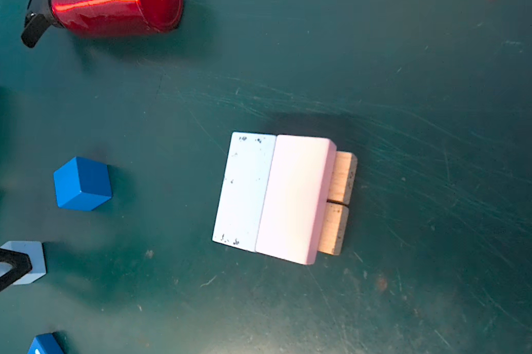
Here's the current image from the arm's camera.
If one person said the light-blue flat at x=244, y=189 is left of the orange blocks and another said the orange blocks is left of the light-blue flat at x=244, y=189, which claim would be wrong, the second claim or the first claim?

The second claim.

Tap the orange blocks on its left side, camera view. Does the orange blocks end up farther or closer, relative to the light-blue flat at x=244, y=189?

Farther.

